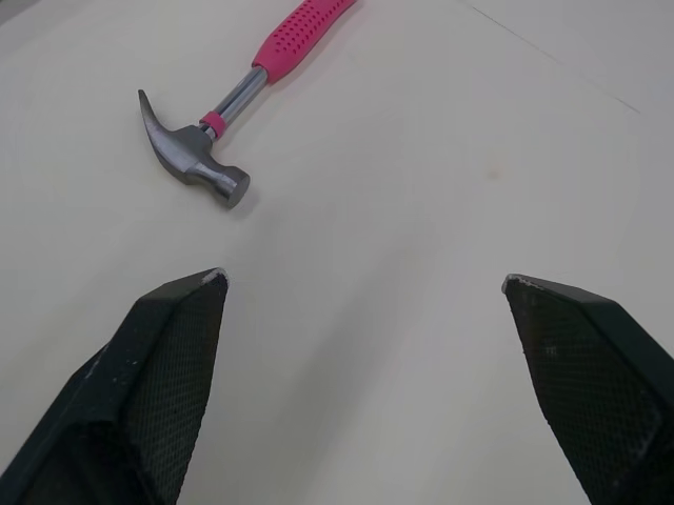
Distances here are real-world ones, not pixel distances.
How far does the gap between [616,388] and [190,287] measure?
0.076 m

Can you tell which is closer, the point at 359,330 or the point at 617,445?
the point at 617,445

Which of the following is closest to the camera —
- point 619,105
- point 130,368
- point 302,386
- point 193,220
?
point 130,368

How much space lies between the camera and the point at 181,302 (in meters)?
0.073

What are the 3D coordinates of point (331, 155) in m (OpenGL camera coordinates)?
(-0.003, 0.055, -0.230)

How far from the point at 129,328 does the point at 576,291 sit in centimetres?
8.3

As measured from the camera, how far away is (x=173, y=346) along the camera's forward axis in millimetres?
68

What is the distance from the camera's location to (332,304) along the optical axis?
197 mm

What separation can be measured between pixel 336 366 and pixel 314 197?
0.089 meters

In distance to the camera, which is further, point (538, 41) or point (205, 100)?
point (538, 41)

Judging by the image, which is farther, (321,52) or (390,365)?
(321,52)

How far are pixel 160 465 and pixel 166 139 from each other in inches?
6.81

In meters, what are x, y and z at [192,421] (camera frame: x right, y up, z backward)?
(-0.027, -0.031, -0.076)

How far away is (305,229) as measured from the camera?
211 mm

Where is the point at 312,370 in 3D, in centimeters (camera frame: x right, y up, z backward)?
(-1.1, -5.2, -18.2)

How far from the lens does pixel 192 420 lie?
0.076m

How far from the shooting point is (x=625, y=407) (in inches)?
2.43

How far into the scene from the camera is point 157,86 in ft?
0.723

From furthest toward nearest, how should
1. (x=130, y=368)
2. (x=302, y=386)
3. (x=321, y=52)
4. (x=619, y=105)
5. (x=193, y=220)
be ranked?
(x=619, y=105)
(x=321, y=52)
(x=193, y=220)
(x=302, y=386)
(x=130, y=368)

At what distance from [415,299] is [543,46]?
232mm

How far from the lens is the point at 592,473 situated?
0.069 metres

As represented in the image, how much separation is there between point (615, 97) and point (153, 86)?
31.7 cm

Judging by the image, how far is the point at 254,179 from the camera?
215mm
